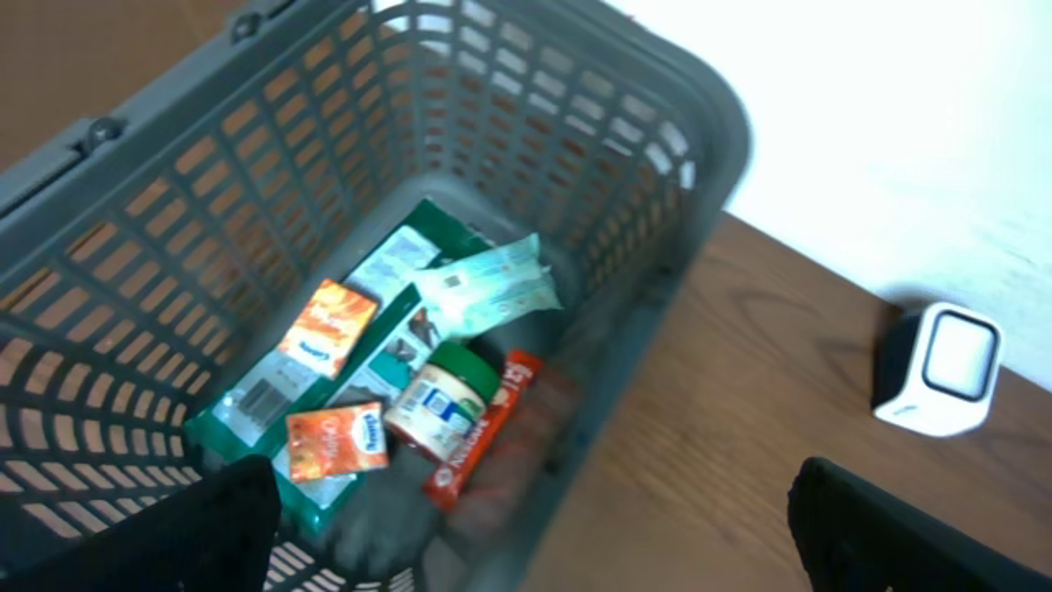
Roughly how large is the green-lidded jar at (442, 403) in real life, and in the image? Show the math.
Actual size ~ 8.6 cm
Opposite edges: (411, 444), (479, 357)
Size in pixels = sqrt((479 - 411)**2 + (444 - 357)**2) = 110 px
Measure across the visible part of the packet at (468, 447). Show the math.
Actual size ~ 15.5 cm
Opposite edges: (434, 503), (528, 353)
Size in pixels = sqrt((528 - 434)**2 + (503 - 353)**2) = 177 px
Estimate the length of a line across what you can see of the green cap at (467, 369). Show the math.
Actual size ~ 5.9 cm
Opposite edges: (437, 348), (495, 389)
Size in pixels = sqrt((495 - 437)**2 + (389 - 348)**2) = 71 px
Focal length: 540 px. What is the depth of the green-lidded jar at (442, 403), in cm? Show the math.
Distance = focal length * actual size / size in pixels = 540 * 8.6 / 110 = 42.2 cm
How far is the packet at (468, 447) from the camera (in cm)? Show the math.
Distance = focal length * actual size / size in pixels = 540 * 15.5 / 177 = 47.3 cm
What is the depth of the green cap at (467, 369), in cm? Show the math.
Distance = focal length * actual size / size in pixels = 540 * 5.9 / 71 = 44.9 cm
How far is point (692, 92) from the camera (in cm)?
35.3
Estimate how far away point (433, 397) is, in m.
0.424
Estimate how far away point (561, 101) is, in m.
0.419
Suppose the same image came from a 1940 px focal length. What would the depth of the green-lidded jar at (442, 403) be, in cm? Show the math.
Distance = focal length * actual size / size in pixels = 1940 * 8.6 / 110 = 151.7 cm
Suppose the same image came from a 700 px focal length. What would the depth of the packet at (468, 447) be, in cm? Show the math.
Distance = focal length * actual size / size in pixels = 700 * 15.5 / 177 = 61.3 cm
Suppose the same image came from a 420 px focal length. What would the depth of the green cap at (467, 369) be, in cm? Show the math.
Distance = focal length * actual size / size in pixels = 420 * 5.9 / 71 = 34.9 cm
